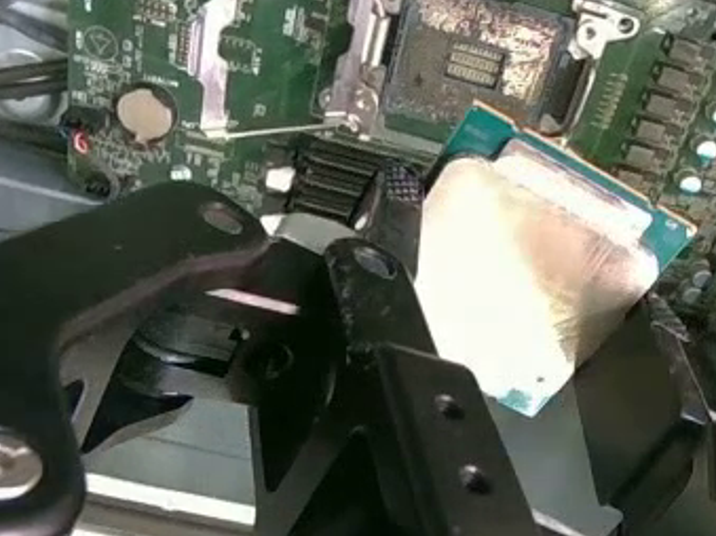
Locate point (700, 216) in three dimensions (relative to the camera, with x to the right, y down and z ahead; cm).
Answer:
(13.6, -2.1, 32.3)

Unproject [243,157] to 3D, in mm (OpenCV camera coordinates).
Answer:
(-43, -43, 335)

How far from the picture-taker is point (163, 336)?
10.6 cm

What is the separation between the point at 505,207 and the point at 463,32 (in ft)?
0.580

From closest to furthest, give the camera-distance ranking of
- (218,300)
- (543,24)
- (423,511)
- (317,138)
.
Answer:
1. (423,511)
2. (218,300)
3. (543,24)
4. (317,138)

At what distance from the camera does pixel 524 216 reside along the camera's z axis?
0.441 ft

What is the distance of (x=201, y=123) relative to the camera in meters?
0.329

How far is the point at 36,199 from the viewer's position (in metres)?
0.342

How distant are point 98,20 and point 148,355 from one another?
0.789 ft

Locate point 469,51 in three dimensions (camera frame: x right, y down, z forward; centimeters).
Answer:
(4.0, -7.6, 29.9)

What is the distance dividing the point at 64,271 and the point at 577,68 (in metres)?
0.246

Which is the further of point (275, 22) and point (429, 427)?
point (275, 22)

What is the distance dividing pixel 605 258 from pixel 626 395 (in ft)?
0.075

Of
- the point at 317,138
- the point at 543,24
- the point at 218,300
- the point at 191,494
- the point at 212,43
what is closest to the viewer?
the point at 218,300

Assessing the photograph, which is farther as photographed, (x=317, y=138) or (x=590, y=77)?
(x=317, y=138)

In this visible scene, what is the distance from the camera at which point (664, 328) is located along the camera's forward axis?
134 millimetres

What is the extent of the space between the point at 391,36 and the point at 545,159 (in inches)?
7.03

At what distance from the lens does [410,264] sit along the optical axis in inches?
4.72

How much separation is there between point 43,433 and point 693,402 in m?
0.088

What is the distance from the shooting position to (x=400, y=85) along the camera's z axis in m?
0.308

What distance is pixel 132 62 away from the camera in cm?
32.1

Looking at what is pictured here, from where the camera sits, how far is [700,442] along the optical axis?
0.110 meters

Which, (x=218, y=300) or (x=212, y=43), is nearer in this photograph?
(x=218, y=300)
